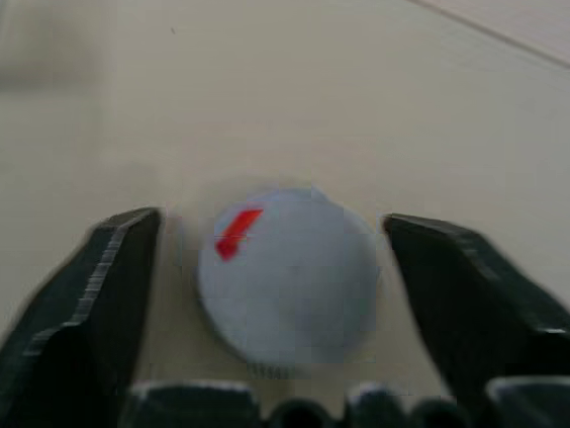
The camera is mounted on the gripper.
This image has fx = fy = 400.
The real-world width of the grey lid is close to 1.7 in.
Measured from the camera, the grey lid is 3.7 in away.
